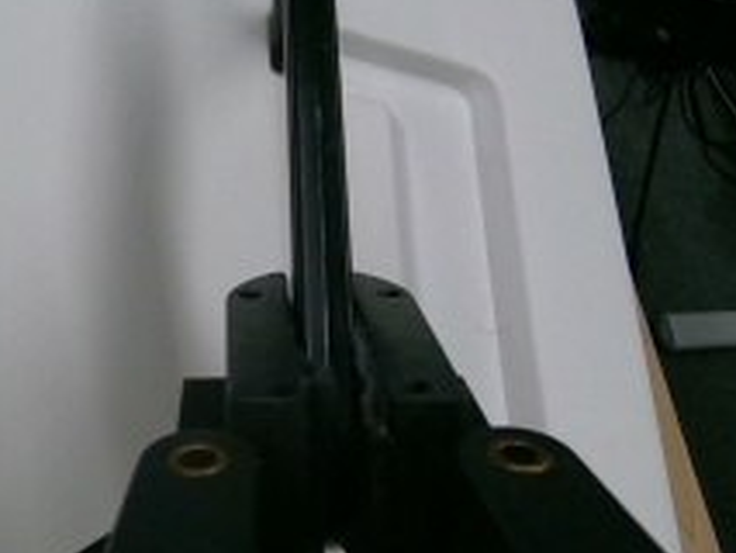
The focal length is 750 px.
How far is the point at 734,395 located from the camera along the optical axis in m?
1.47

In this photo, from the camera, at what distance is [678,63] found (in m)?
1.64

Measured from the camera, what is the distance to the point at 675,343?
4.634ft

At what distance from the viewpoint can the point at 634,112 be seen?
1.60m

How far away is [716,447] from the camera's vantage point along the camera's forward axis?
140.1cm

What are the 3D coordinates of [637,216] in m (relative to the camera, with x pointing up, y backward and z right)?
(0.112, -1.498, 0.495)

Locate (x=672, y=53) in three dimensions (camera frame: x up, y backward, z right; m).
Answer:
(0.442, -1.602, 0.593)

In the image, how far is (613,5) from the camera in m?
1.50

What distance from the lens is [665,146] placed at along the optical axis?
1.61 meters

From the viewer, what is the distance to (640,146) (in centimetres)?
157.5

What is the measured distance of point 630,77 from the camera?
163.2 cm

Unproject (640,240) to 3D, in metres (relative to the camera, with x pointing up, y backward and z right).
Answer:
(0.067, -1.489, 0.498)
